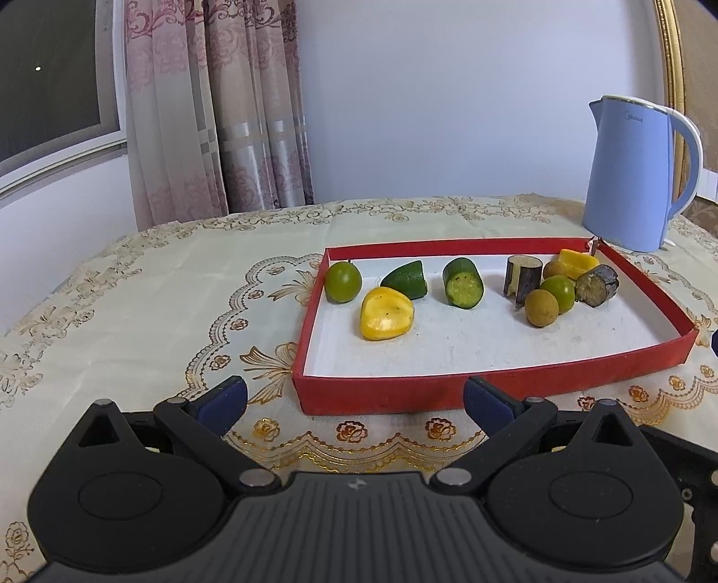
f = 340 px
I want a half-size crop that includes the brownish round fruit at <542, 306>. Which half do I discard, left or right?
Answer: left
If you nudge a selection box from the green round fruit at <342, 278> to the blue kettle on this image using arrow keys, do you press left or right?
Answer: right
If I tell someone to run a cable straight from the camera to one object, which needs less cable, the brownish round fruit at <542, 306> or the blue kettle?
Answer: the brownish round fruit
If this photo were mirrored left to right, would the blue kettle end up on the left half?
Answer: yes
Which edge should a side-to-side scan start from, right or left, if the green round fruit at <342, 278> is meant to come after the brownish round fruit at <542, 306>?
Answer: right
